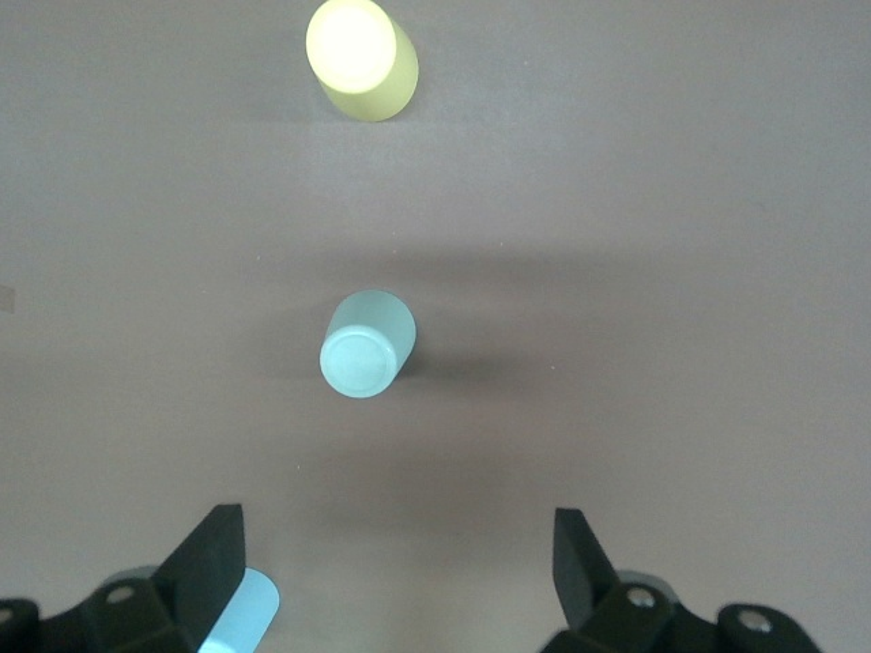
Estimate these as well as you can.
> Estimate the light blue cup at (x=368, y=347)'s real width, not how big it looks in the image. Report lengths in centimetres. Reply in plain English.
Maybe 6.4 cm.
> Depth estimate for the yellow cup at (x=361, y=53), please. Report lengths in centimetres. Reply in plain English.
Maybe 32.5 cm.
